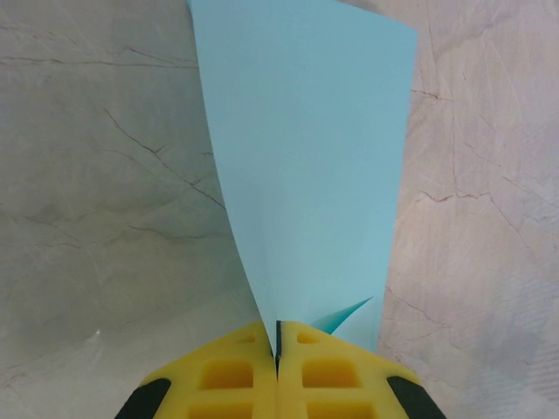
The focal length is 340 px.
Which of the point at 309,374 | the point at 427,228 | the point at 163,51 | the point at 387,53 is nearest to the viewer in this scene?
the point at 309,374

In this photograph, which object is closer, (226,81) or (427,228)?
(226,81)

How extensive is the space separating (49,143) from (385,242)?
13.5cm

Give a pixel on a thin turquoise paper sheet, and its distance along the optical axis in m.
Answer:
[306,157], 0.124 m

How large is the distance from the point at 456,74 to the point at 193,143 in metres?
0.134

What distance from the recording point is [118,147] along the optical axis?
91mm

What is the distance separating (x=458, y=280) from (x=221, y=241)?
0.536 feet

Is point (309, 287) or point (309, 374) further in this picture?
point (309, 287)

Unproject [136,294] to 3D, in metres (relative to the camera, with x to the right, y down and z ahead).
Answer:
(-0.041, 0.025, 0.103)

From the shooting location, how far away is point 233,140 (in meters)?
0.109

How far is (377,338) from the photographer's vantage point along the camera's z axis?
175 mm

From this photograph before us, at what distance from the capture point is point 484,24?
0.542 feet

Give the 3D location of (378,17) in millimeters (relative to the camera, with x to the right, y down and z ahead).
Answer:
(39, -73, 129)

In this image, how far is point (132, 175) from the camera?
94 millimetres

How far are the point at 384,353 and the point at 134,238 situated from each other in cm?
14.6

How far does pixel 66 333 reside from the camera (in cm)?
9.4

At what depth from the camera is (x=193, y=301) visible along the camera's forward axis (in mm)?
113

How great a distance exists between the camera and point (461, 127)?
174mm
